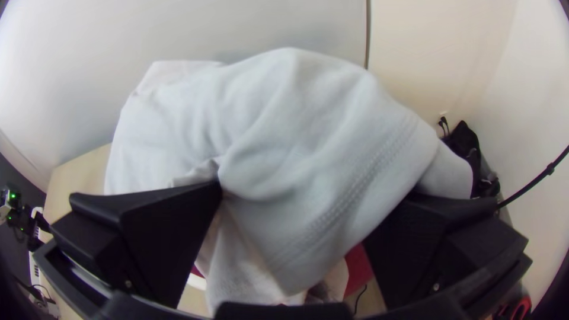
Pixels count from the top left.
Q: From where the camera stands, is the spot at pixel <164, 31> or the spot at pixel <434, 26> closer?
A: The spot at pixel <164, 31>.
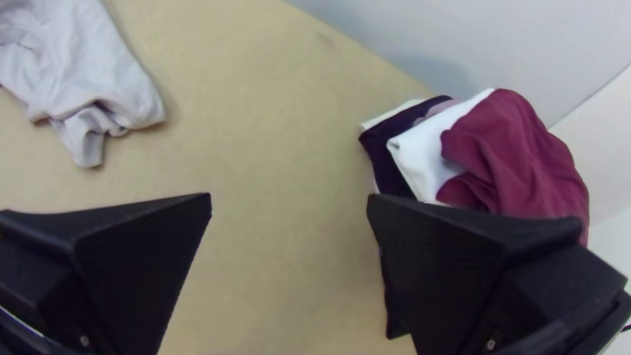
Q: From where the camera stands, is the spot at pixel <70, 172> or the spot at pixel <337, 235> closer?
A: The spot at pixel <70, 172>.
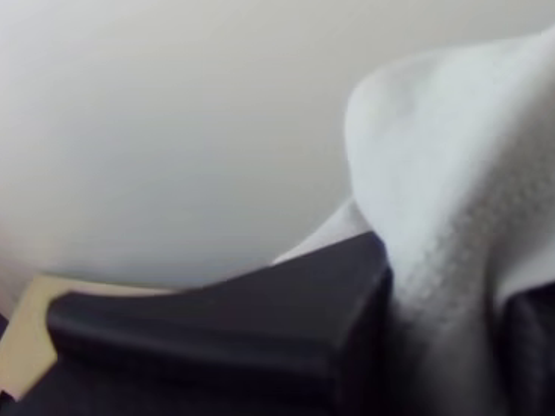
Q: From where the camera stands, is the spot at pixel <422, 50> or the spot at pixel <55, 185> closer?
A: The spot at pixel <422, 50>.
